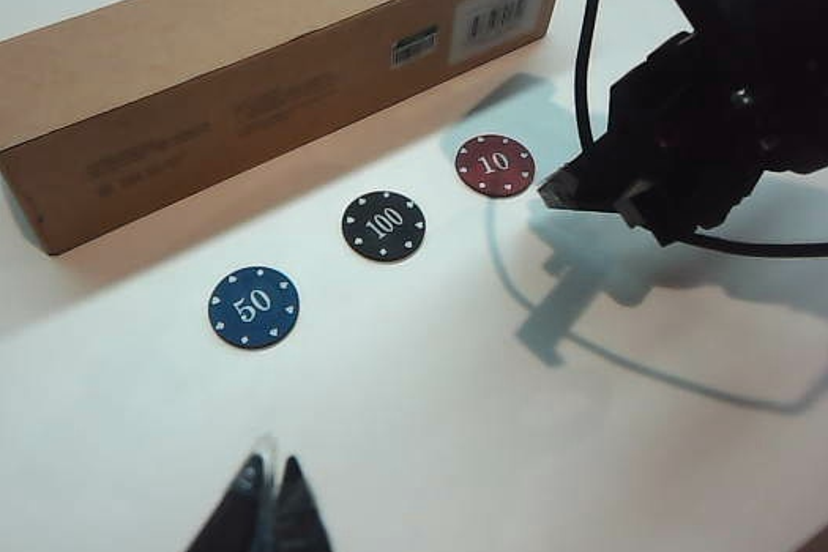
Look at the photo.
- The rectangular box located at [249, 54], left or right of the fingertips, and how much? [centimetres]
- About 3.1 cm to the left.
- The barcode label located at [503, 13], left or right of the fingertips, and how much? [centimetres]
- About 9.2 cm to the right.
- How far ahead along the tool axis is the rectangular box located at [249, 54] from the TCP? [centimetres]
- Approximately 22.7 cm.
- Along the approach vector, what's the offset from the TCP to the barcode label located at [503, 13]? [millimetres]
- The barcode label located at [503, 13] is 310 mm ahead.
